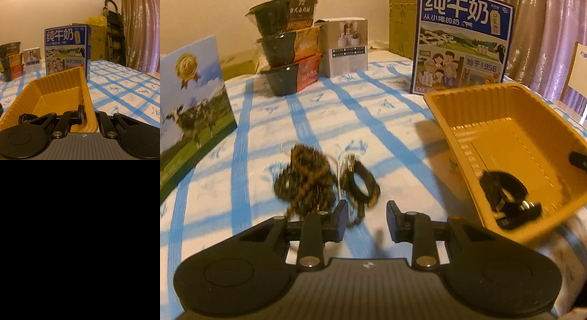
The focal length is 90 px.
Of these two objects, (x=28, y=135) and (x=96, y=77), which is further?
(x=96, y=77)

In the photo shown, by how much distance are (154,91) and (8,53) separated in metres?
0.90

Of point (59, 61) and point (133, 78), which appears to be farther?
point (133, 78)

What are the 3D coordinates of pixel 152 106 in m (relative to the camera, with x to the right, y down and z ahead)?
(0.267, 0.094, 0.252)

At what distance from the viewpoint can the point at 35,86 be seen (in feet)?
1.06

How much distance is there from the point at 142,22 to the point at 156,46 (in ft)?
1.59

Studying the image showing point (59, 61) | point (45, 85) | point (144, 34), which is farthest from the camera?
point (144, 34)

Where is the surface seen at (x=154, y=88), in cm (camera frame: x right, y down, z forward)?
(40.8, 4.1, 37.9)

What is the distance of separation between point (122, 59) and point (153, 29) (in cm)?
90.1

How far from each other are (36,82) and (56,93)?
94 millimetres

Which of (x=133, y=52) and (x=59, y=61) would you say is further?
(x=133, y=52)

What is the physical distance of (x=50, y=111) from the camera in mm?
226

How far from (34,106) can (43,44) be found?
108.8 cm

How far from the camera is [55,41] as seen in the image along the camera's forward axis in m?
0.41

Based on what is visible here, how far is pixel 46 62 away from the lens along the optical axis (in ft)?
1.51

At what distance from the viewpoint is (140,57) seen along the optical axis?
1.35 m

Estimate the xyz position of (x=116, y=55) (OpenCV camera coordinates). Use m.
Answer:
(0.680, -0.457, 1.576)

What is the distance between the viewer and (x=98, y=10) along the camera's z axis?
1273 mm

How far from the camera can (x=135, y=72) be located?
2.139ft

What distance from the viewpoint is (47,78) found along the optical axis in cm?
32.7

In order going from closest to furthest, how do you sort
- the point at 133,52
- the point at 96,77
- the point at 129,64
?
the point at 96,77 < the point at 133,52 < the point at 129,64

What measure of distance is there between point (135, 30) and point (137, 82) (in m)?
1.37

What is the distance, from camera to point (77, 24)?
0.75m
